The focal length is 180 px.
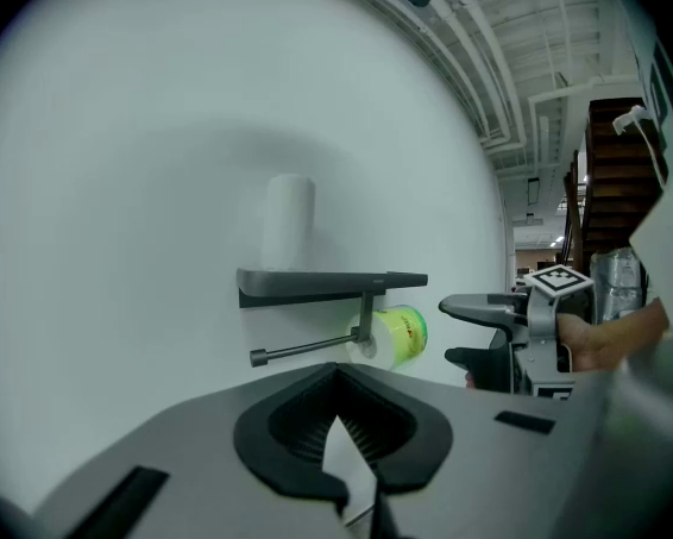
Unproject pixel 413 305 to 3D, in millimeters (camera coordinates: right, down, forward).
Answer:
(199, 91, 437)

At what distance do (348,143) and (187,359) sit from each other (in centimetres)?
43.6

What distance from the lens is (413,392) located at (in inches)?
2.60

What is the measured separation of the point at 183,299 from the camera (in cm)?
17.0

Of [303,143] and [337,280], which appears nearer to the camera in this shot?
[337,280]

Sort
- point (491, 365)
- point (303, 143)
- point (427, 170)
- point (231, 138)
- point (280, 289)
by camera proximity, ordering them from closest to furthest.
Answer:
point (280, 289) < point (491, 365) < point (231, 138) < point (303, 143) < point (427, 170)

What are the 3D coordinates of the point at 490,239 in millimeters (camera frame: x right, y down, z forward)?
(1162, -241, 1111)

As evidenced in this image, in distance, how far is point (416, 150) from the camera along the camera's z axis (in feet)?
1.526

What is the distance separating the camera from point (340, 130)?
299 millimetres

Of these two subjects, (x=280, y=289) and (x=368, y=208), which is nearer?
(x=280, y=289)

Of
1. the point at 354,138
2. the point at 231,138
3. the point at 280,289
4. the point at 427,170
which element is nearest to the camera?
the point at 280,289

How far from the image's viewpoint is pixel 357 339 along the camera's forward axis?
0.225 m

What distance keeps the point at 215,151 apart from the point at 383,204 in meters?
0.312

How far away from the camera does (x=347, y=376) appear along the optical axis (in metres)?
0.090

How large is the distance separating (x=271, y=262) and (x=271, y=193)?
7.4cm

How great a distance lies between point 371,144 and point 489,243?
1255 millimetres

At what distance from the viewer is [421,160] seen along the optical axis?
0.477 m

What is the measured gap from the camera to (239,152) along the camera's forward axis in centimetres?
20.2

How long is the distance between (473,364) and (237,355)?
0.321 m

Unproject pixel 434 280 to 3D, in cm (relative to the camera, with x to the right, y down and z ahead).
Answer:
(29.8, 3.0, 50.4)

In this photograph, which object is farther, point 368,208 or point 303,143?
point 368,208

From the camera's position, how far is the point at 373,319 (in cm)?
23.1

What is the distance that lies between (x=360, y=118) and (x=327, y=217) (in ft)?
0.862
